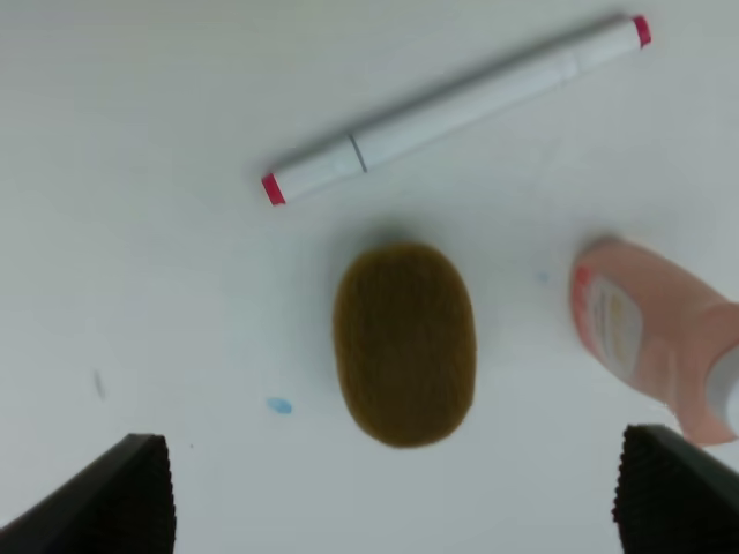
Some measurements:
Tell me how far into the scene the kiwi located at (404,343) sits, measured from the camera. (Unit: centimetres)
About 24.8cm
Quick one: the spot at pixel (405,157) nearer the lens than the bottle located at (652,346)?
No
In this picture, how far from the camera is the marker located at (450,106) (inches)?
About 10.1in
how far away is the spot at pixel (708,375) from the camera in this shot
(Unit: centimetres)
About 20.2cm
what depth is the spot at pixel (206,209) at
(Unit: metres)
About 0.265m
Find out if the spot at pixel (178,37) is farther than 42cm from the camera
No
